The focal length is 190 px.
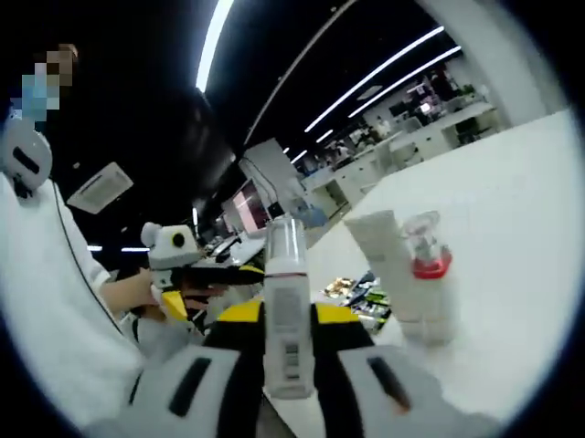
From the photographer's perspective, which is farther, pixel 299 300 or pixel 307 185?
pixel 307 185

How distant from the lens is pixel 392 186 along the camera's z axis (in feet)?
2.721

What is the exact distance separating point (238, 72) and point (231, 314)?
121.94 inches

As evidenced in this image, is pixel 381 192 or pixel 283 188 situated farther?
pixel 283 188

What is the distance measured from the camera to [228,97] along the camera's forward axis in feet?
8.623

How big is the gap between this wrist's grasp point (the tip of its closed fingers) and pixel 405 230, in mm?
106

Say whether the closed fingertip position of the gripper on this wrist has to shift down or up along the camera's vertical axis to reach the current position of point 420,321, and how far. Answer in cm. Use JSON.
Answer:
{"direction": "down", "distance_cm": 7.1}

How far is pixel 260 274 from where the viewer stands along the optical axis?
27.1cm

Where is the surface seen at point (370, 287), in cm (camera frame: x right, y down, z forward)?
(15.8, 13.8, 33.9)

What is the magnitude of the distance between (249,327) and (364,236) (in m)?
0.145

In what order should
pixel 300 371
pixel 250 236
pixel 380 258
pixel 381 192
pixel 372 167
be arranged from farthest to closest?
pixel 372 167 → pixel 250 236 → pixel 381 192 → pixel 380 258 → pixel 300 371

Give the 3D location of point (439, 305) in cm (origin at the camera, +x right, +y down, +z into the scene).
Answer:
(14.5, 8.5, 13.1)

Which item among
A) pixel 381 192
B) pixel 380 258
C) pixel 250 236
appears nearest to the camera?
pixel 380 258

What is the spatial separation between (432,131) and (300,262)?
7.891 ft

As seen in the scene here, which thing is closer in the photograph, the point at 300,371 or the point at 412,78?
the point at 300,371

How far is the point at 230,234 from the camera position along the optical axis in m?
1.657

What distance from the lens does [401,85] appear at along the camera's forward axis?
3707mm

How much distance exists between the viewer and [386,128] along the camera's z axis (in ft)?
14.437

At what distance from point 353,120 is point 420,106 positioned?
2049 millimetres

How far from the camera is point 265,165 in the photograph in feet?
16.393

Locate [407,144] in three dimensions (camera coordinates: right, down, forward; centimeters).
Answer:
(145.8, -92.3, 195.0)

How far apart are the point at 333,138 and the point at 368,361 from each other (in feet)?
18.462

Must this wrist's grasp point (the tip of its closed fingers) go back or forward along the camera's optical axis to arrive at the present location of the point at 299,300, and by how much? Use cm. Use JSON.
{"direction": "back", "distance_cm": 2.5}

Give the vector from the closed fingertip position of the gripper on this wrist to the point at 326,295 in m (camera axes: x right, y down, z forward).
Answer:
(0.072, 0.124, 0.287)

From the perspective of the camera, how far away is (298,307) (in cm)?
10.0

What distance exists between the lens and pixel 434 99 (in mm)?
2818

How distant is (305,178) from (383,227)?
12.795 ft
